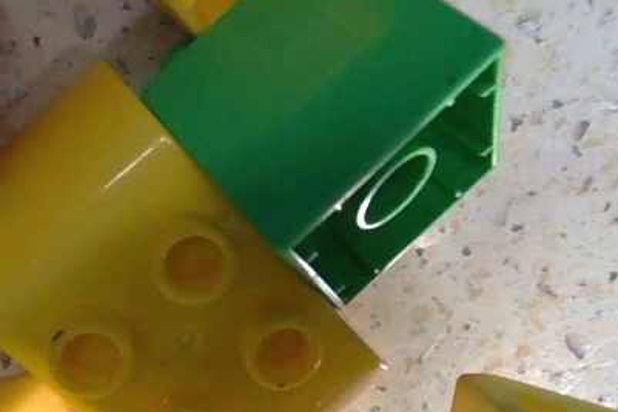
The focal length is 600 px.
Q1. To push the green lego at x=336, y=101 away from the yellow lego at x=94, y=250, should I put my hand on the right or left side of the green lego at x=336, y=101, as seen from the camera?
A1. Left

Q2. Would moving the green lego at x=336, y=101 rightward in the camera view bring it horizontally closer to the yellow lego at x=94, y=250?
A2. No

